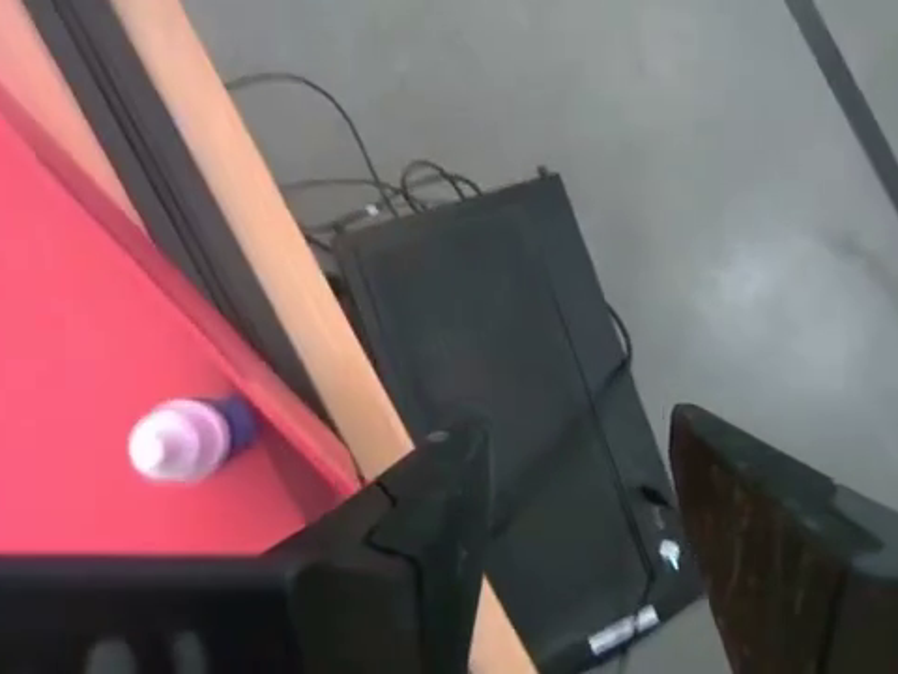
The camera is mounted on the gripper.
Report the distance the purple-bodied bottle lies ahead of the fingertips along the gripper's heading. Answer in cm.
~4.8 centimeters.
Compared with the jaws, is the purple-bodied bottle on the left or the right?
Left.
